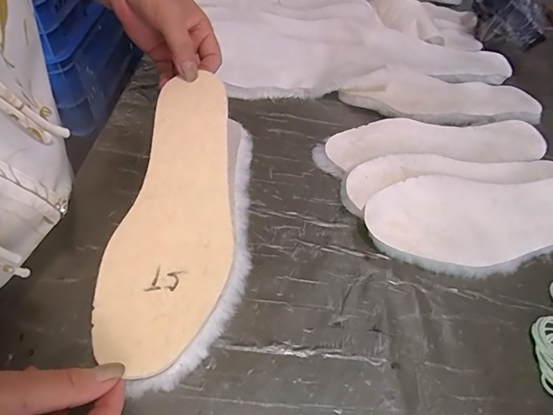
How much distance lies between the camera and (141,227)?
30.3 cm

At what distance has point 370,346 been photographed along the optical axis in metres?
0.301

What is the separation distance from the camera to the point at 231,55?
479 millimetres

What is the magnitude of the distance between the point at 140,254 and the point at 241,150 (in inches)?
5.97

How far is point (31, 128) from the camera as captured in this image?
24.7 centimetres

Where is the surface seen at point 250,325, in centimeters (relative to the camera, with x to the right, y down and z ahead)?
(-2.0, 9.2, 30.2)

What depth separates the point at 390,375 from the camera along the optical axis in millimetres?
288

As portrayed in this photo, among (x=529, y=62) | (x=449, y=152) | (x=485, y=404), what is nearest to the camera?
(x=485, y=404)

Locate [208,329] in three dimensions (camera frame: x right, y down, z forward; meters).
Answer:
(-0.048, 0.087, 0.273)

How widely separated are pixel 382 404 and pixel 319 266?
0.380ft

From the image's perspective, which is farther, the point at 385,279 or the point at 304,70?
the point at 304,70

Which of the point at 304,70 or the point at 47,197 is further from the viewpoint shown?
the point at 304,70

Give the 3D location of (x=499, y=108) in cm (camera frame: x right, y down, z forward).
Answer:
(28.5, -12.6, 49.2)

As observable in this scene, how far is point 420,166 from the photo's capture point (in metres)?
0.400

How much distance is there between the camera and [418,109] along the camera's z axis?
0.476m

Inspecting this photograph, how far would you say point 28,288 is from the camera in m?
0.298

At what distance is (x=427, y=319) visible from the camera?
320mm

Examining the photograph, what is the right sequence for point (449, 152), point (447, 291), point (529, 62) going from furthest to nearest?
point (529, 62)
point (449, 152)
point (447, 291)

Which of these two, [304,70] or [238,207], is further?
[304,70]

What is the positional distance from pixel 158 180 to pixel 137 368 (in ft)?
0.497

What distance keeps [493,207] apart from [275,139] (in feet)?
0.770

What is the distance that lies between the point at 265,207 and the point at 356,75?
224mm

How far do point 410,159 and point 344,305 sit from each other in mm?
178
